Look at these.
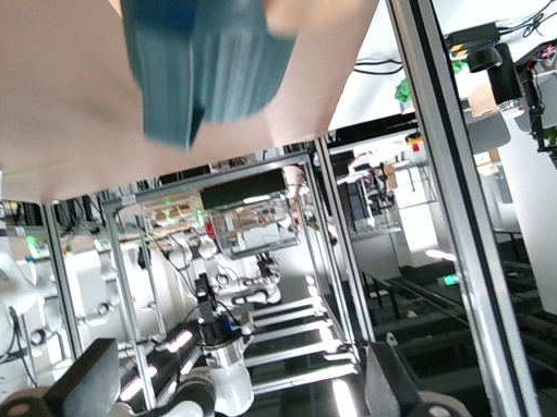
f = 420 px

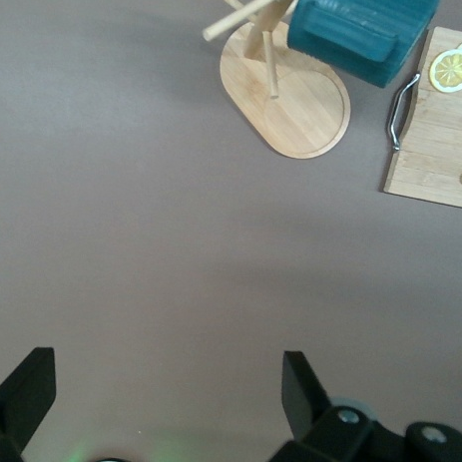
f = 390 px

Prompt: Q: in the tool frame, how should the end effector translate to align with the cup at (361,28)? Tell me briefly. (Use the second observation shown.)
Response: Translate 13.5 cm right and 19.9 cm up.

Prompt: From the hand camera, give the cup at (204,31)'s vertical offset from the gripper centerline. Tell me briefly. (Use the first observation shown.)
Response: 11.8 cm up in the tool frame.

